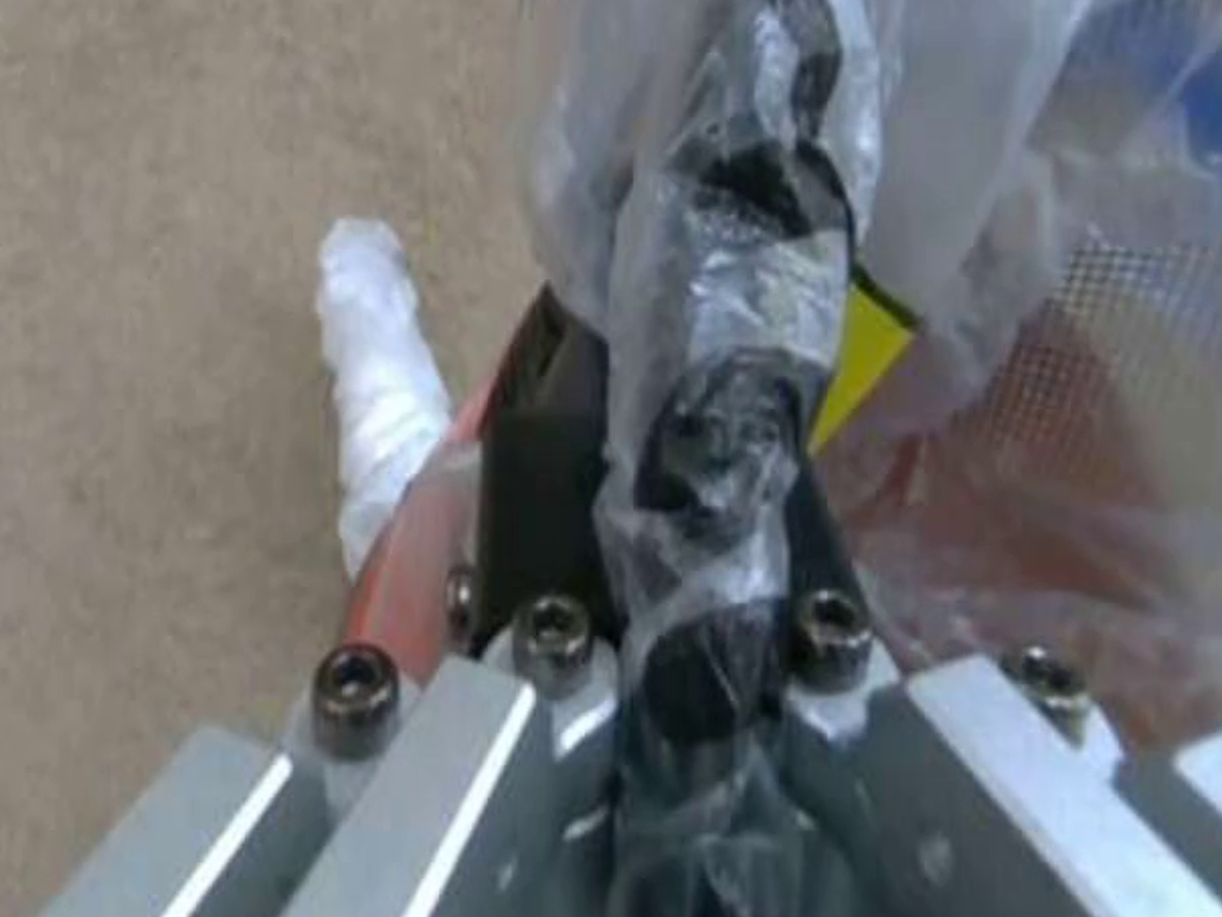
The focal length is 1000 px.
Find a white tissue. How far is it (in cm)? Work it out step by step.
Location: (385, 373)
Endpoints: (333, 399), (446, 388)
Apparent size = sqrt((446 - 333)**2 + (399 - 388)**2) = 114 px
True size ~ 4.9 cm
Depth = focal length * true size / apparent size = 1000 * 4.9 / 114 = 43.0 cm
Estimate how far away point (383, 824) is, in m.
0.076
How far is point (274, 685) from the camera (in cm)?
43.1
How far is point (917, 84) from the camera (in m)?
0.116
